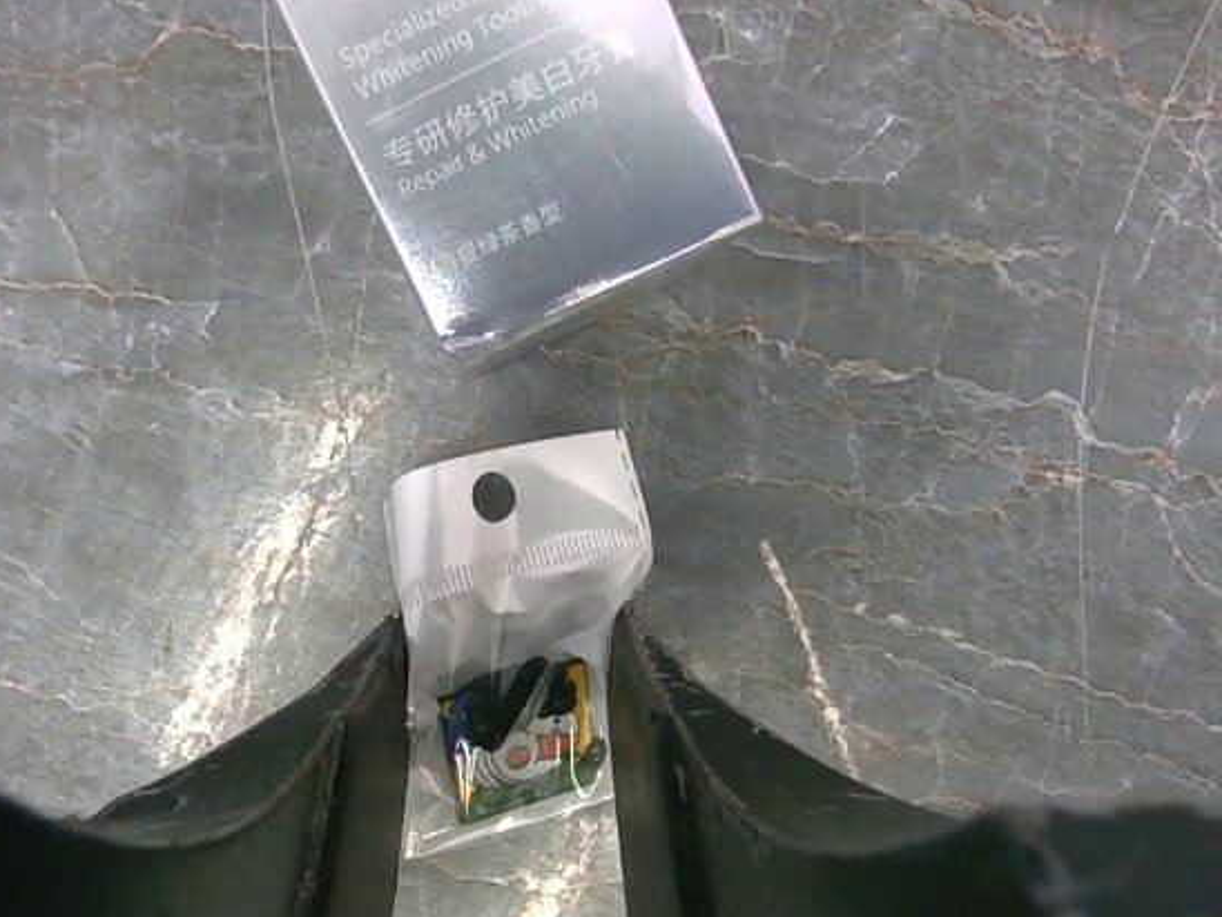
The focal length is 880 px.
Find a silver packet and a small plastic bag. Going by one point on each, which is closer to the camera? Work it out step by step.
Silver packet: pixel (536, 137), depth ≈ 10.6 cm
Small plastic bag: pixel (520, 545), depth ≈ 13.6 cm
Depths: 10.6 < 13.6
Closer: silver packet
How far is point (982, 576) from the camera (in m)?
0.152
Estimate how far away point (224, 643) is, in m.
0.153
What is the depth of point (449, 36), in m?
0.104
